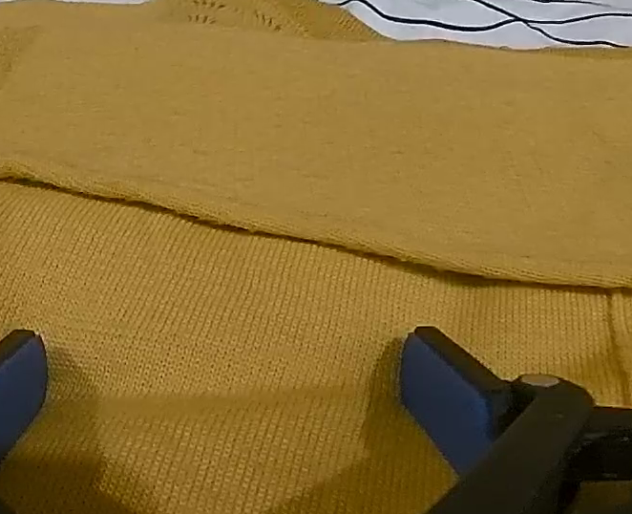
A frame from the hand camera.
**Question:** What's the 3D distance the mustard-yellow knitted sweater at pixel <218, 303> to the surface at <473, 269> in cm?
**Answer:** 5.6cm

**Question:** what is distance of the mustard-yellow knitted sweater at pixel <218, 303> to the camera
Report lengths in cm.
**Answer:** 14.4cm

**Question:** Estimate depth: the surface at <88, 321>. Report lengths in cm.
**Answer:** 13.7cm

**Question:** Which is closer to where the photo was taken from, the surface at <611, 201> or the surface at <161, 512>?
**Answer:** The surface at <161, 512>

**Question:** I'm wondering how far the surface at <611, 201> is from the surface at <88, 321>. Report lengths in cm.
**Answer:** 13.2cm

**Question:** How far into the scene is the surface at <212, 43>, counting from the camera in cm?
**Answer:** 23.1cm

